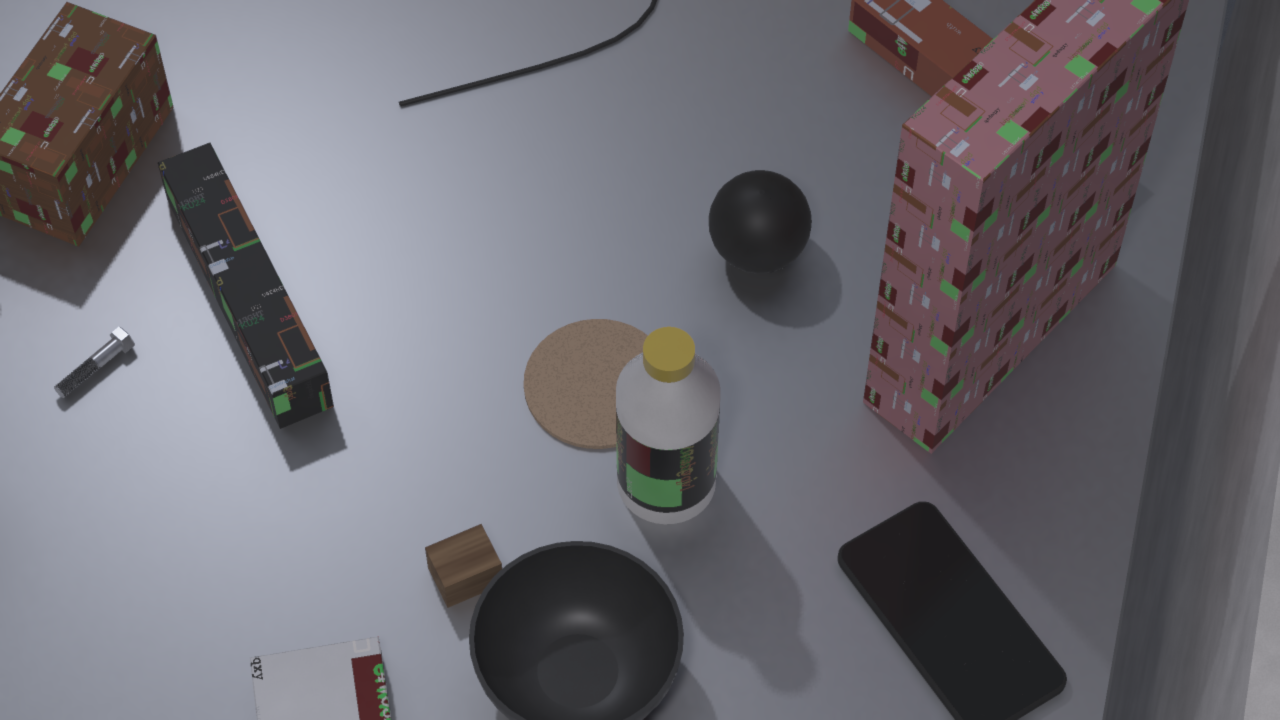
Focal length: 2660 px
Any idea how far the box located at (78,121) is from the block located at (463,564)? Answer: 0.39 m
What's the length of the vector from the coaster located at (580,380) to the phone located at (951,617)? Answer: 0.28 m
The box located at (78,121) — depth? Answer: 1.70 m
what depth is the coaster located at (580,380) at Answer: 1.69 m
